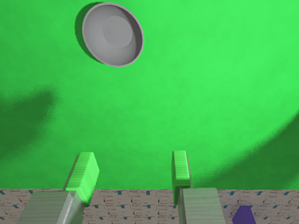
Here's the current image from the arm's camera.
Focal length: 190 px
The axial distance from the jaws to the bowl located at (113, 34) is 29.3 centimeters.
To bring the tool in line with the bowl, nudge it left.
